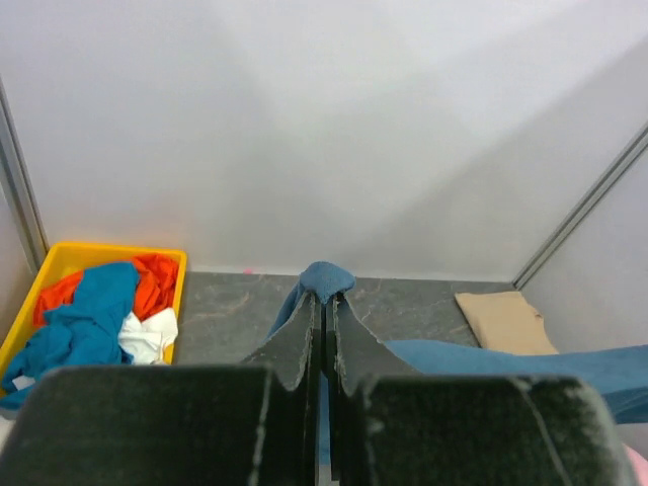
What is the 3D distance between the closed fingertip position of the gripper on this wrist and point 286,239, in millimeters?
739

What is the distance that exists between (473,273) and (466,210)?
256 mm

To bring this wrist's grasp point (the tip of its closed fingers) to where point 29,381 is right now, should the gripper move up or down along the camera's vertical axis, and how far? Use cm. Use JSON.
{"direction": "down", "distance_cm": 17.7}

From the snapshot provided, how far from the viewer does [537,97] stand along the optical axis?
753mm

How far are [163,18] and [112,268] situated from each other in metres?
0.444

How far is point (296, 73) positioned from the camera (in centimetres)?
63.6

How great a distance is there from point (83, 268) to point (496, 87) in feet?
2.838

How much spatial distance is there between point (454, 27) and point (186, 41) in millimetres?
416

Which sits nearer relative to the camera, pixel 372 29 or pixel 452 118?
pixel 372 29

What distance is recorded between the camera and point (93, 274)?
729 millimetres

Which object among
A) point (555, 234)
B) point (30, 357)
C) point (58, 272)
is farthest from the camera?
point (555, 234)

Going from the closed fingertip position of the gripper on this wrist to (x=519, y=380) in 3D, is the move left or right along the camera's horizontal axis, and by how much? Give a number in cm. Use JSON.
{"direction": "right", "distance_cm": 1.8}

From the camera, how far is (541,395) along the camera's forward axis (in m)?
0.032

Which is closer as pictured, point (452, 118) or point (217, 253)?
point (452, 118)

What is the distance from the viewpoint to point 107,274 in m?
0.726

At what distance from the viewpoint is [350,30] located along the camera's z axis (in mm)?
607

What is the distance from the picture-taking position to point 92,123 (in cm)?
62.7

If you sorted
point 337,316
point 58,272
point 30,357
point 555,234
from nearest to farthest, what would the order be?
point 337,316 → point 30,357 → point 58,272 → point 555,234

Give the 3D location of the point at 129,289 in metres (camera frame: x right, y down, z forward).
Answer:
(-0.360, 0.080, 0.707)

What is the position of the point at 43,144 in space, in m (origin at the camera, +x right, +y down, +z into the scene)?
(-0.464, -0.162, 0.635)

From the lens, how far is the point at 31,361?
57.0 centimetres

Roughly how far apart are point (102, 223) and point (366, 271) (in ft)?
1.957

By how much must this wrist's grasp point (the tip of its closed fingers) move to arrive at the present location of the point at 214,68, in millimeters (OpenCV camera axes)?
(-176, -290, 457)

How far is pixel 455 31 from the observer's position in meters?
0.637

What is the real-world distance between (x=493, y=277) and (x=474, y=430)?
120.6 centimetres

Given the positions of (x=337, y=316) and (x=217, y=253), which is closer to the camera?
(x=337, y=316)

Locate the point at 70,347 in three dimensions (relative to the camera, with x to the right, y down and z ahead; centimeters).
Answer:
(-38.3, 15.2, 57.9)
